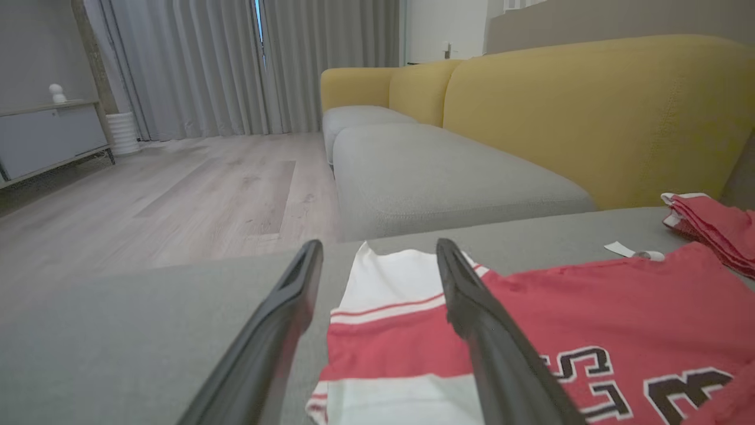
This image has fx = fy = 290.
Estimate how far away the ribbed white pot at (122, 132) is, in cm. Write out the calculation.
Actual span ≈ 34.2 cm
Opposite edges: (119, 113), (126, 154)
Span in pixels = √((126 - 119)² + (154 - 113)²) = 42 px
Depth = focal length · actual span / span in pixels = 290 · 34.2 / 42 = 236.1 cm
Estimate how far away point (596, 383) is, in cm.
19.2
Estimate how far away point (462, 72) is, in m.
1.362
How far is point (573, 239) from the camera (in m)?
0.383
